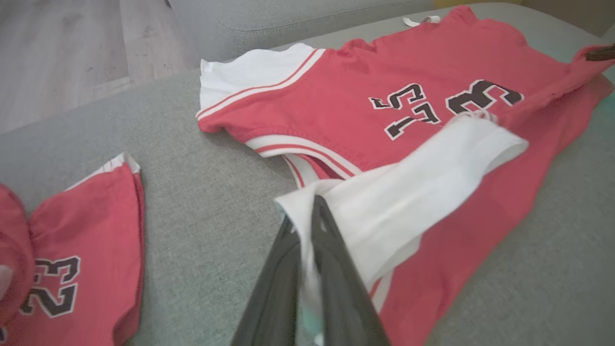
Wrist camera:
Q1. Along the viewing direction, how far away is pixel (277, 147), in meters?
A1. Roughly 0.162 m.

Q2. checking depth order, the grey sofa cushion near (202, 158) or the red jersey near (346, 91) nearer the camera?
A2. The grey sofa cushion.

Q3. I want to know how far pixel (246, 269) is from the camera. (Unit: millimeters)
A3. Roughly 140 mm.

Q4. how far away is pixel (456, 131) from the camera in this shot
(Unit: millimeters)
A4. Roughly 121 mm.

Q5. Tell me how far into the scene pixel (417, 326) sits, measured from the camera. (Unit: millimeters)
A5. Roughly 120 mm.

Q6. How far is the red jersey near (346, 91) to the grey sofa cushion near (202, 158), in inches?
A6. Roughly 5.7 in.

